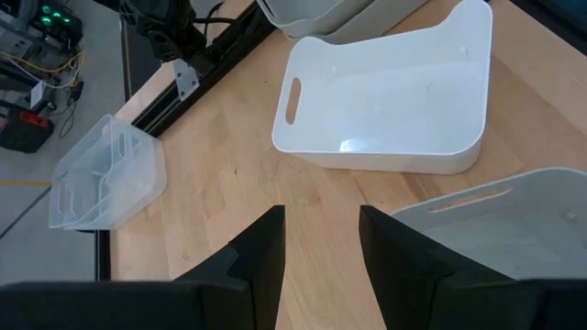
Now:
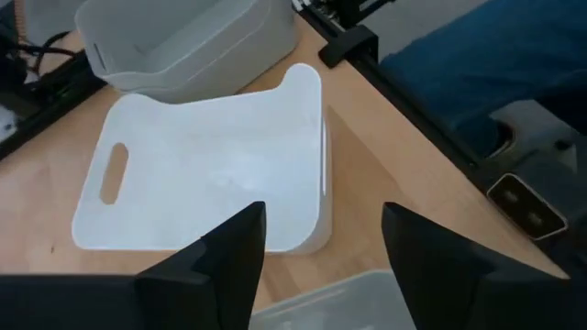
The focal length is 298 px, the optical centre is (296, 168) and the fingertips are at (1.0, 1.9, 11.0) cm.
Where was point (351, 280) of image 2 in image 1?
[523, 175]
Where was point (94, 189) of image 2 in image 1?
[282, 112]
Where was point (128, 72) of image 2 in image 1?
[301, 20]
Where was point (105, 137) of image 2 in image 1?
[289, 71]
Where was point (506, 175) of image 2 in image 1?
out of view
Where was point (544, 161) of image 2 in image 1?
out of view
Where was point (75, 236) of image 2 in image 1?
[274, 143]
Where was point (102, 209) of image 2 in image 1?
[288, 129]
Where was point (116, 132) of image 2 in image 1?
[295, 68]
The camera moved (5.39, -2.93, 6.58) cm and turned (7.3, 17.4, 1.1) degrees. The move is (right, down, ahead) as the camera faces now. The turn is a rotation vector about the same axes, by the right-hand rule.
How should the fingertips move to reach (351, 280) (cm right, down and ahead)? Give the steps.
Same point in image 1: (523, 175)
Lens distortion: small
Corrected for the turn = (523, 175) rotated by (-7.3, -17.4, -1.1) degrees = (406, 207)
Disparity in y = 207 - 280 = -73 px
Pixels from centre = 207 - 168 = 39 px
Depth = (focal length * move down - pixels from centre * move ahead) / disparity = (298 * (-2.93) - 39 * 6.58) / (-73) = (-873.14 - 256.62) / (-73) = -1129.76 / (-73) = 15.5 cm
Right of the camera = (x - centre x) * depth / focal length = (351 - 296) * 15.5 / 298 = 2.9 cm
Down from the camera = (y - centre y) * depth / focal length = (280 - 168) * 15.5 / 298 = 5.8 cm
From the fingertips = (right, down, depth) - fingertips = (2.9, 5.8, 15.5) - (1.0, 1.9, 11.0) = (1.9, 3.9, 4.5) cm
If I closed now, would that point be between the fingertips? no
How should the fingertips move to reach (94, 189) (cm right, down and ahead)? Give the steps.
Same point in image 1: (282, 112)
Lens distortion: small
Corrected for the turn = (282, 112) rotated by (-7.3, -17.4, -1.1) degrees = (187, 150)
Disparity in x = 187 - 94 = 93 px
Pixels from centre = 187 - 296 = -109 px
Depth = (focal length * move right - pixels from centre * move ahead) / disparity = (298 * 5.39 - (-109) * 6.58) / 93 = (1606.22 - (-717.22)) / 93 = 2323.44 / 93 = 25.0 cm
Right of the camera = (x - centre x) * depth / focal length = (94 - 296) * 25.0 / 298 = -16.9 cm
Down from the camera = (y - centre y) * depth / focal length = (189 - 168) * 25.0 / 298 = 1.8 cm
From the fingertips = (right, down, depth) - fingertips = (-16.9, 1.8, 25.0) - (1.0, 1.9, 11.0) = (-17.9, -0.1, 14.0) cm
If I closed now, would that point be between the fingertips? no
